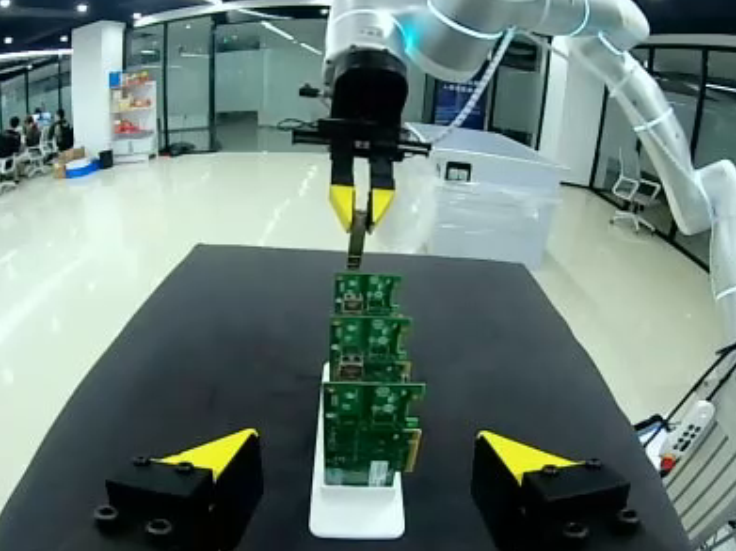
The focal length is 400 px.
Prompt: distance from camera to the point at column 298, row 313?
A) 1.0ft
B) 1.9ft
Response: B)

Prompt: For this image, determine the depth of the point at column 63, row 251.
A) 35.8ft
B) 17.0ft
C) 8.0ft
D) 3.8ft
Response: C)

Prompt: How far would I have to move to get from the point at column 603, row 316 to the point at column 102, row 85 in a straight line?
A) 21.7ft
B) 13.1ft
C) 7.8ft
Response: A)

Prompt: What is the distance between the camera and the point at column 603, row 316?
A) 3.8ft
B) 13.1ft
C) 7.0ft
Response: C)

